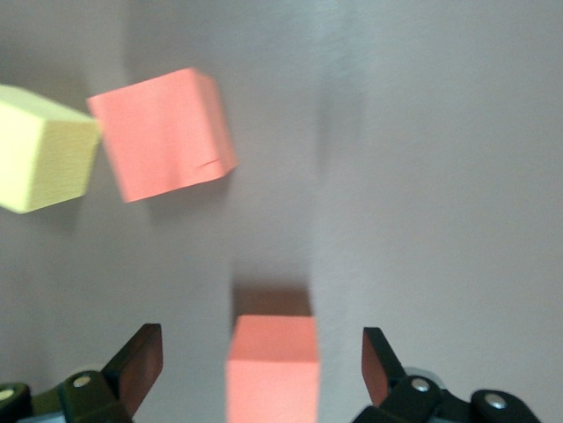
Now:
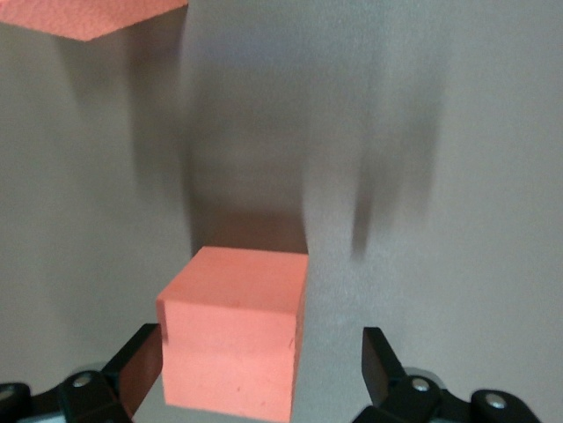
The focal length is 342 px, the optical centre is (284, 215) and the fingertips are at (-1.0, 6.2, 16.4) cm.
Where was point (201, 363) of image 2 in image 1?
[257, 401]
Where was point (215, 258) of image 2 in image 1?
[253, 324]
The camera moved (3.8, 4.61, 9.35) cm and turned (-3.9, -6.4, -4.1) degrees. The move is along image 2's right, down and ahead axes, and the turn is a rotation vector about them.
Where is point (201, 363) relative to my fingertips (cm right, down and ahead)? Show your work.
Match in image 1: (257, 401)
Lens distortion: small
With the camera's turn undone = (257, 401) rotated by (3.9, 6.4, 4.1) degrees = (284, 370)
Parallax in x = 284 - 201 = 83 px
Pixels from centre = 284 - 284 = 0 px
Depth = (focal length * move right - pixels from centre * move ahead) / parallax = (342 * 3.8 - 0 * 9.35) / 83 = (1299.6 - 0) / 83 = 1299.6 / 83 = 15.7 cm
Right of the camera = (x - centre x) * depth / focal length = (201 - 284) * 15.7 / 342 = -3.8 cm
Down from the camera = (y - centre y) * depth / focal length = (363 - 215) * 15.7 / 342 = 6.8 cm
Offset = (right, down, depth) - fingertips = (-3.8, 6.8, 15.7) - (-1.0, 6.2, 16.4) = (-2.8, 0.6, -0.7) cm
Between the fingers? maybe
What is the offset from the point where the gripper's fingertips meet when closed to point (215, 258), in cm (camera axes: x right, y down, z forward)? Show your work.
Match in image 1: (253, 324)
Lens distortion: small
With the camera's turn undone = (253, 324) rotated by (3.9, 6.4, 4.1) degrees = (285, 297)
Parallax in x = 285 - 215 = 70 px
Pixels from centre = 285 - 284 = 1 px
Depth = (focal length * move right - pixels from centre * move ahead) / parallax = (342 * 3.8 - 1 * 9.35) / 70 = (1299.6 - 9.35) / 70 = 1290.25 / 70 = 18.4 cm
Right of the camera = (x - centre x) * depth / focal length = (215 - 284) * 18.4 / 342 = -3.7 cm
Down from the camera = (y - centre y) * depth / focal length = (258 - 215) * 18.4 / 342 = 2.3 cm
Offset = (right, down, depth) - fingertips = (-3.7, 2.3, 18.4) - (-1.0, 6.2, 16.4) = (-2.7, -3.9, 2.0) cm
Between the fingers? no
